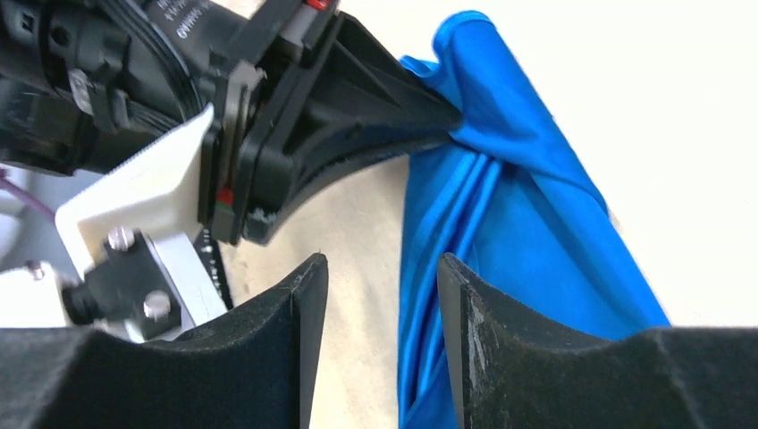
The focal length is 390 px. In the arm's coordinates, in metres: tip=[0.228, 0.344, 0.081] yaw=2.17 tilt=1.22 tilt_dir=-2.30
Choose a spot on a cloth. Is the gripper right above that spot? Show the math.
Cloth: at (506, 207)
Where the gripper would land: (456, 276)
Gap right in the picture: about 0.031 m
Gap up in the picture: about 0.032 m
Picture right, in the arm's axes = (cos(yaw), sin(yaw)) = (cos(2.17), sin(2.17)) = (-0.564, 0.826)
Picture up, in the arm's axes = (-sin(yaw), cos(yaw)) = (-0.826, -0.564)
Move = gap right * picture right + gap up * picture up = 0.031 * (-0.564, 0.826) + 0.032 * (-0.826, -0.564) = (-0.044, 0.008) m
Target = tip + move = (0.228, 0.344) + (-0.044, 0.008) = (0.184, 0.352) m
Distance to move = sqrt((-0.044)^2 + 0.008^2) = 0.045 m
Lined up (within 0.02 m)? 0.045 >= 0.02, so no
